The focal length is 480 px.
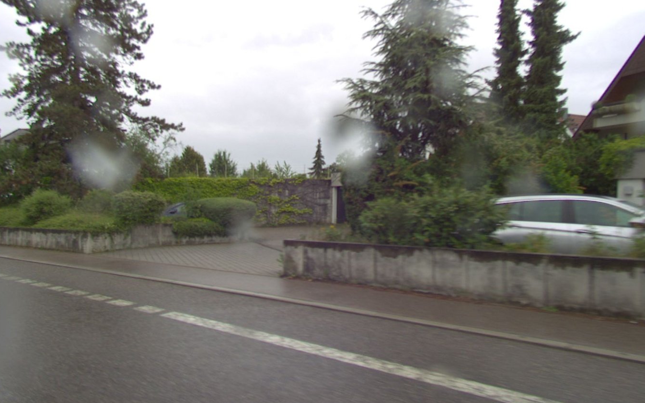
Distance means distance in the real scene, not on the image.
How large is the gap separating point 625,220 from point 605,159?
994cm

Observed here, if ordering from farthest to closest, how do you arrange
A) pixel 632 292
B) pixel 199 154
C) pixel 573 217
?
pixel 199 154 → pixel 573 217 → pixel 632 292

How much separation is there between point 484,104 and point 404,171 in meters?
3.19

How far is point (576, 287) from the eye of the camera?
598 cm

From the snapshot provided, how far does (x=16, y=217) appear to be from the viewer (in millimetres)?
16720

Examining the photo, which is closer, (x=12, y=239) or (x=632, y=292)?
(x=632, y=292)

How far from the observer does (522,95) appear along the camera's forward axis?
84.2ft

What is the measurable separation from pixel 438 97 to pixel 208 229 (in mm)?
8748

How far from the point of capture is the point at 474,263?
22.0 ft

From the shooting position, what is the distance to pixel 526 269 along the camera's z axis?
6330mm

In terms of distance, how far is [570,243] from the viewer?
725cm

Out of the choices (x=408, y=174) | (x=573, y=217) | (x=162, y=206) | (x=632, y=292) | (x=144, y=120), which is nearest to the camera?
(x=632, y=292)

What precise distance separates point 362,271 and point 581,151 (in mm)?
13806

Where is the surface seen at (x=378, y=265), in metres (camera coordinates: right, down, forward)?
(0.87, 0.99, 7.63)

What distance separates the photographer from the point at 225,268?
10.2 m

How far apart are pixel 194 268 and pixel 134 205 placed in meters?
5.19

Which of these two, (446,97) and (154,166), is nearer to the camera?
(446,97)

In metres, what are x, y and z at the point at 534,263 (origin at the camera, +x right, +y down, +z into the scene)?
(2.69, 0.77, 6.30)

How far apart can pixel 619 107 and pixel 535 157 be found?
15.2 m

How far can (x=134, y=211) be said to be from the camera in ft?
46.7

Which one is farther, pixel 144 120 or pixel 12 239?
pixel 144 120

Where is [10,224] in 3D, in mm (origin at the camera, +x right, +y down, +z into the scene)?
(-11105, 797, 16361)

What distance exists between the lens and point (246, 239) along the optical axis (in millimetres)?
18496
